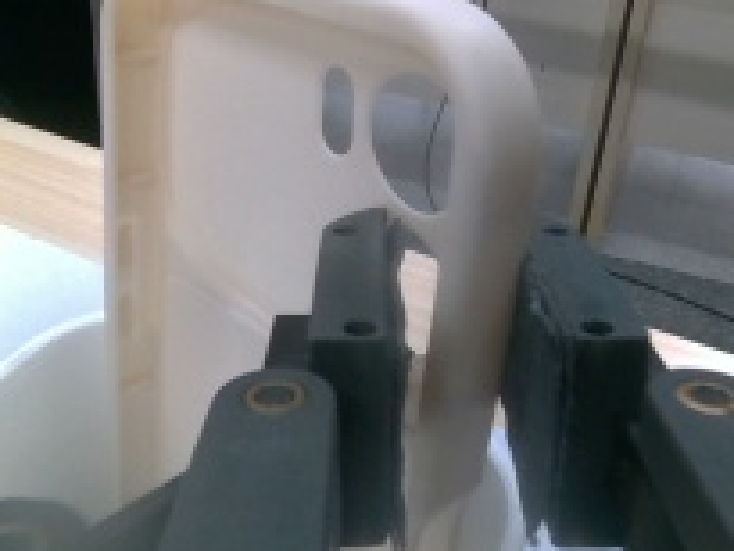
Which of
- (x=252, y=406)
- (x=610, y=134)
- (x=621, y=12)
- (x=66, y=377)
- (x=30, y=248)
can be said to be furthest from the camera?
(x=610, y=134)

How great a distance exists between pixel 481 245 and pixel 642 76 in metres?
1.302

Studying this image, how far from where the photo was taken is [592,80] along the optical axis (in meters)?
1.303

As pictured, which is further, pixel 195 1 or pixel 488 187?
pixel 195 1

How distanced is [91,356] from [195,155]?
55mm

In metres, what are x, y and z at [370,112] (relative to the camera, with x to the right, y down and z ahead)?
(0.000, -0.020, 0.096)

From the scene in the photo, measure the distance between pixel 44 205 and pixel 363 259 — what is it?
35.5 centimetres

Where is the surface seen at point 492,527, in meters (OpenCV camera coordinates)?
(0.016, 0.032, 0.102)

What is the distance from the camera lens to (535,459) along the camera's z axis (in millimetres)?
83

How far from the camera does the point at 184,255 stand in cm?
13.9

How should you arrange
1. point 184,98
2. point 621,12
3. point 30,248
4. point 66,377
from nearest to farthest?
point 184,98 < point 66,377 < point 30,248 < point 621,12

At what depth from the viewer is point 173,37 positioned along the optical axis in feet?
0.385

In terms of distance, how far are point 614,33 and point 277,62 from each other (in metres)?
1.264

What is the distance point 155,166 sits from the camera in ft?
0.429

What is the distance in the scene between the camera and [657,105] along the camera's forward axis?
1.283m

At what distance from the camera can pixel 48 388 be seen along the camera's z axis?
0.481 feet

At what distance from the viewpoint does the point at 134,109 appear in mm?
122

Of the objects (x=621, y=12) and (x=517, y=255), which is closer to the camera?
(x=517, y=255)

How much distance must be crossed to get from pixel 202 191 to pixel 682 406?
85 millimetres

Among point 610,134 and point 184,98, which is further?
point 610,134

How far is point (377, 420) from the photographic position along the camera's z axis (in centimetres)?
7.7

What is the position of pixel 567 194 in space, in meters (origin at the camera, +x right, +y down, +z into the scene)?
(0.377, -0.153, 1.453)

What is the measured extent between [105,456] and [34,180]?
297 millimetres
